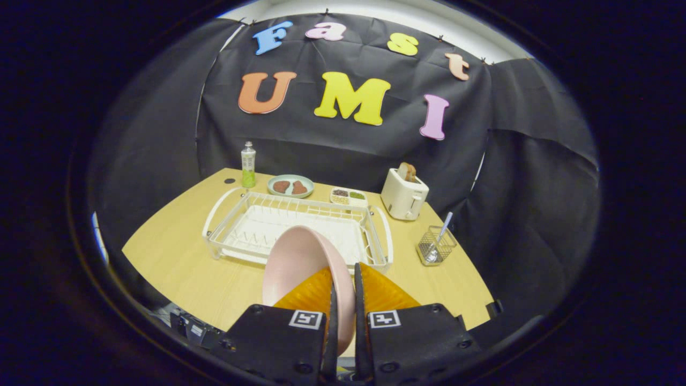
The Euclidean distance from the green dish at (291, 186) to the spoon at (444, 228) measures 62.3cm.
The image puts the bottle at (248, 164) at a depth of 60.8cm.
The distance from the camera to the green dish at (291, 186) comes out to 73.0cm.
